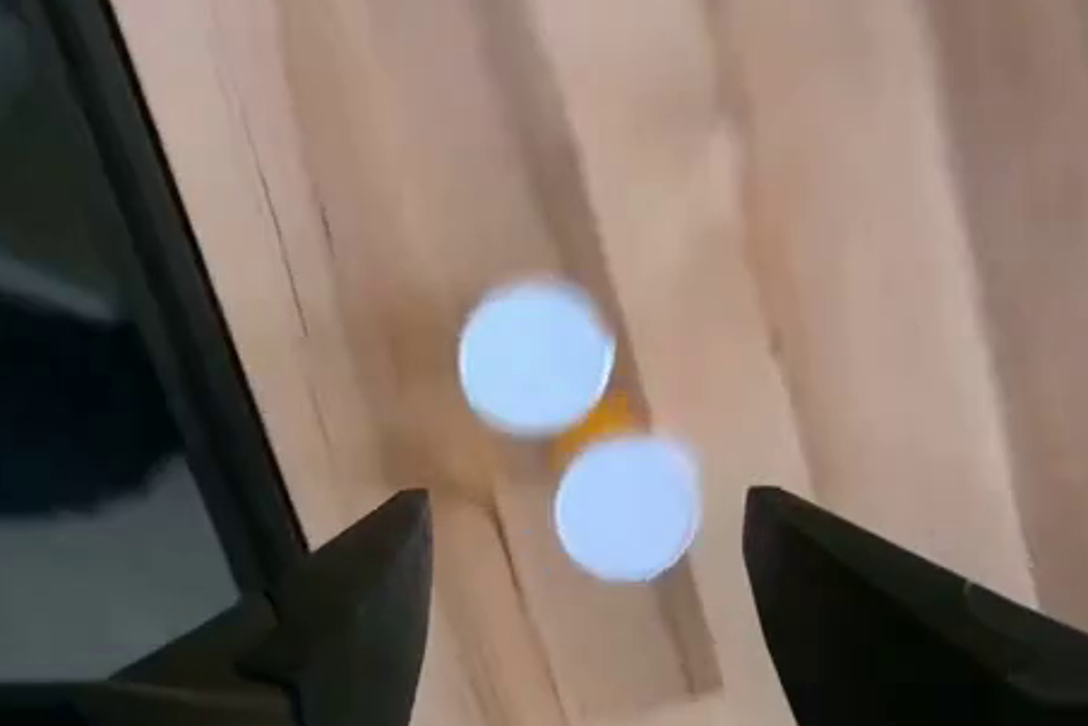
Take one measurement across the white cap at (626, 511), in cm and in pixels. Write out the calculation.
Actual size ≈ 2.6 cm
Edge pixels: (626, 436), (626, 580)
Size in the image = 580 - 436 = 144 px
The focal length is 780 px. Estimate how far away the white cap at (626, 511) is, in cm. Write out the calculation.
Distance from the camera = focal length * actual size / size in the image = 780 * 2.6 / 144 = 14.1 cm
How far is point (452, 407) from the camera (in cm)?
19.5
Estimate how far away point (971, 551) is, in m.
0.207
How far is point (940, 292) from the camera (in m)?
0.193
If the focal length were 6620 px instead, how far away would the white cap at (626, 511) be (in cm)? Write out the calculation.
Distance from the camera = focal length * actual size / size in the image = 6620 * 2.6 / 144 = 119.5 cm
